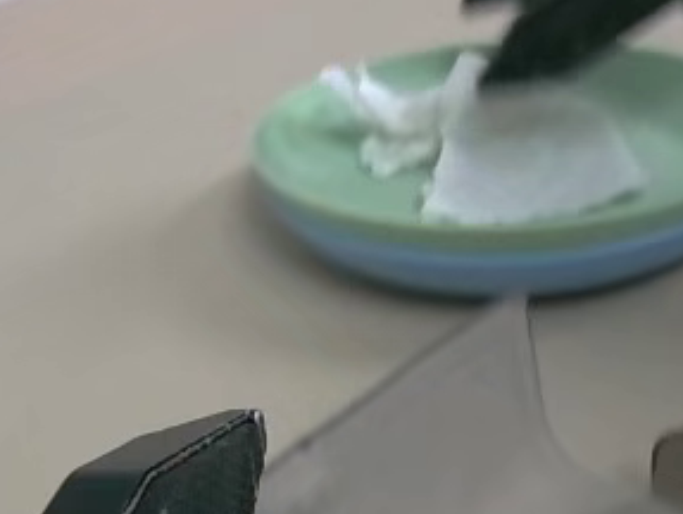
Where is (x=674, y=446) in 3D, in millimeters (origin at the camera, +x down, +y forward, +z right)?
(42, 200, 74)

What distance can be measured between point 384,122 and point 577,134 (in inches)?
2.99

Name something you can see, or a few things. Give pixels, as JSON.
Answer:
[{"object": "light blue plate", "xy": [453, 265]}]

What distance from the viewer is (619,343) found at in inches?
10.68

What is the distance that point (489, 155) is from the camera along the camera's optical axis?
363 millimetres

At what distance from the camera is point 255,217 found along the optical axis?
1.244 feet

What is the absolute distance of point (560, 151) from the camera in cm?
35.8

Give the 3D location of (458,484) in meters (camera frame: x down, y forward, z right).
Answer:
(0.056, 0.228, 0.029)

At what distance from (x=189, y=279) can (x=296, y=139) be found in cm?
7.7

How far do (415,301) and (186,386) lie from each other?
0.076 metres

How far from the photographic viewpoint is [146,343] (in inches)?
12.48

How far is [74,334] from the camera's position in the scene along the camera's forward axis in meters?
0.329

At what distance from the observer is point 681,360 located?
0.259 meters

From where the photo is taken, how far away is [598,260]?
274 millimetres

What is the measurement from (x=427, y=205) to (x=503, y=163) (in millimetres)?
41
